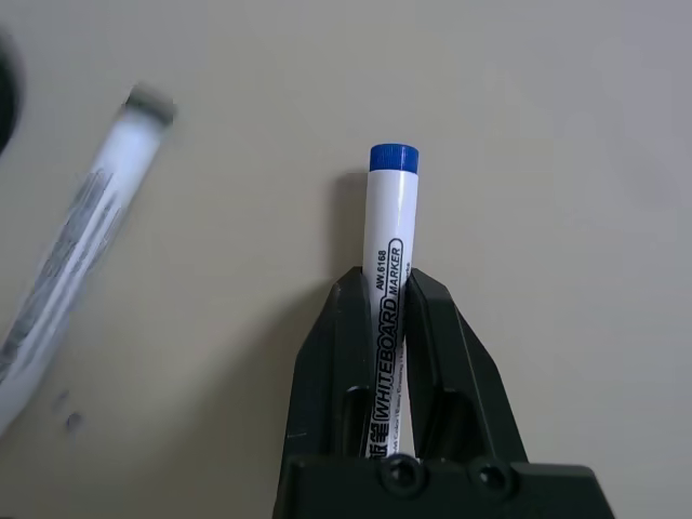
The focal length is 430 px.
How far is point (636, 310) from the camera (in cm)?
14.0
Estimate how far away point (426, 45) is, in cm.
14.3
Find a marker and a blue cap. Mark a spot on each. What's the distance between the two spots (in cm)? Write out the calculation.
Marker: at (128, 150), depth: about 12.8 cm
Blue cap: at (400, 157), depth: about 11.4 cm
Gap in the image plane: about 8.1 cm
Depth gap = 12.8 - 11.4 = 1.4 cm
Straight-line distance = sqrt(gap in the image plane^2 + depth gap^2) = sqrt(8.1^2 + 1.4^2) = 8.2 cm
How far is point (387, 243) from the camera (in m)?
0.12
